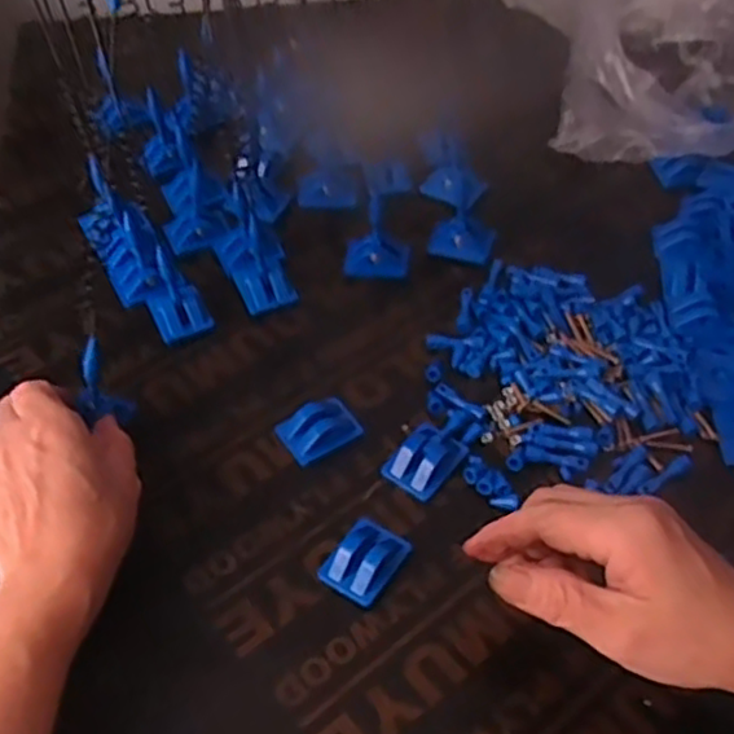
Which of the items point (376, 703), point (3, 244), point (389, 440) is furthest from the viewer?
point (3, 244)

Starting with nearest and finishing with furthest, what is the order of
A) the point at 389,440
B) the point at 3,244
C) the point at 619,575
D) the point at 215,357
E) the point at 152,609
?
the point at 619,575 < the point at 152,609 < the point at 389,440 < the point at 215,357 < the point at 3,244

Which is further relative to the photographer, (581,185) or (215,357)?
(581,185)

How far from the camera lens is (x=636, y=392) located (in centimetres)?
50.3

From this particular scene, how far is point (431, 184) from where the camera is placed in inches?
25.43

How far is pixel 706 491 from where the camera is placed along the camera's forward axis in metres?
0.457

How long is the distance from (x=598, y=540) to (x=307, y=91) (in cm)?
48.4

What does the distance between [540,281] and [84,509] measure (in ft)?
1.098

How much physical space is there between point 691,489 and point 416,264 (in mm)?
245

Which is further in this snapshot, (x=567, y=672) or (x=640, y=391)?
(x=640, y=391)

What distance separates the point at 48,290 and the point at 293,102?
244 mm

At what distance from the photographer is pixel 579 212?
0.650 m

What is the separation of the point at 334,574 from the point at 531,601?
5.11 inches

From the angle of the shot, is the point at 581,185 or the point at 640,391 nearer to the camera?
the point at 640,391

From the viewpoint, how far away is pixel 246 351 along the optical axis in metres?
0.551

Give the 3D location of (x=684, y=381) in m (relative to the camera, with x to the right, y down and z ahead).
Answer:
(0.197, 0.010, 0.507)

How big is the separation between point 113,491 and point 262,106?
38.0 centimetres

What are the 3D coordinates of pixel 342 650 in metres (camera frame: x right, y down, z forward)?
(-0.012, 0.144, 0.402)

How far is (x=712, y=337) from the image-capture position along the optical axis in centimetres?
53.5

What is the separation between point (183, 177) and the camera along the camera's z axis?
2.130 ft

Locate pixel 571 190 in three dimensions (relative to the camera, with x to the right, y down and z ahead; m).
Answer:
(0.160, -0.133, 0.659)

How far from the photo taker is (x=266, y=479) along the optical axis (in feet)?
1.560

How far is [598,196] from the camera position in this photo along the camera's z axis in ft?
2.159
